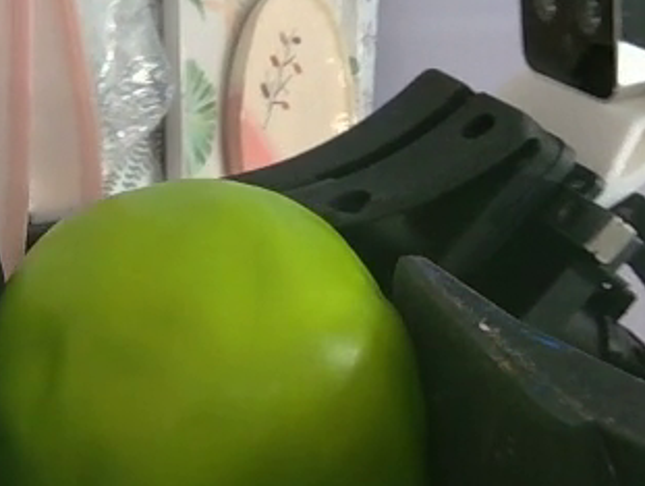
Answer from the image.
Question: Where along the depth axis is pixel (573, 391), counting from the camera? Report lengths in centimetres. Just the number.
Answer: 8.9

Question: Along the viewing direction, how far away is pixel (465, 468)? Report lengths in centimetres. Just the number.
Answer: 11.5

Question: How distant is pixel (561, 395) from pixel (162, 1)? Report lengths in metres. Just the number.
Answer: 0.408

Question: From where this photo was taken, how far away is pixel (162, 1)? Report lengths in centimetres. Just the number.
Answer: 44.9

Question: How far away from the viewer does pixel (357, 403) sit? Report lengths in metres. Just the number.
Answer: 0.113

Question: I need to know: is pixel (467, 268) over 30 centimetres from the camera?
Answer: No

